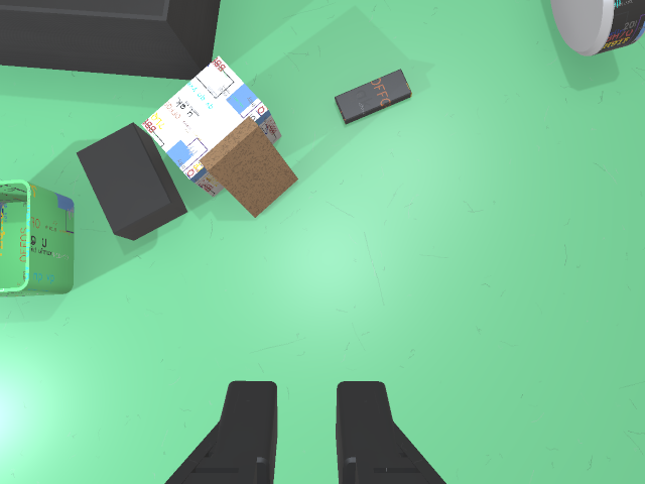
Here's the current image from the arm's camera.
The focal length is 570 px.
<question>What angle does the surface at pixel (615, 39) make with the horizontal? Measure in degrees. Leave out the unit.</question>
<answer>81</answer>
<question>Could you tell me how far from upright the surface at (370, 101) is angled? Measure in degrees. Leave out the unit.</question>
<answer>90</answer>
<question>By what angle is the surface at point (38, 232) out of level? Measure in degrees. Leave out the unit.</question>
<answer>90</answer>
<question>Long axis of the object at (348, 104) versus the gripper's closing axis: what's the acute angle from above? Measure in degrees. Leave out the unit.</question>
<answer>23</answer>
